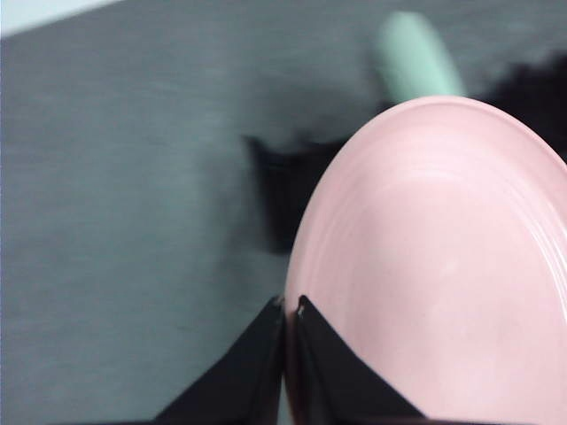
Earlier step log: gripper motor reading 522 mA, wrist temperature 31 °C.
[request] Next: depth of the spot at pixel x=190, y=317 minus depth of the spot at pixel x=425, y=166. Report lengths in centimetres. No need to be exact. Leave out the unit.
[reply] 28
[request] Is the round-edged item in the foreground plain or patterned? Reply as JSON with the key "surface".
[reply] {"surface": "plain"}
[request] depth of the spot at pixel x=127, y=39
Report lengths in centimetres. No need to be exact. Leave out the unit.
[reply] 60
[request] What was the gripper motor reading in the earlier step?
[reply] 522 mA
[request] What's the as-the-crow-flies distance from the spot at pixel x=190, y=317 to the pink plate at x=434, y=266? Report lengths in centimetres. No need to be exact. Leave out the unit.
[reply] 35
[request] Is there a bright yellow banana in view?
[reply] No, there isn't.
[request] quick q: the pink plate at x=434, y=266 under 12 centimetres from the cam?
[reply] Nope
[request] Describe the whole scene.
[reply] A smooth pale pink plate or dish with a curved rim fills much of the right side, with dark gripper parts at the bottom edge touching or overlapping its rim. Behind it is a blurry dark grey surface with a black object and a pale green object toward the upper right.
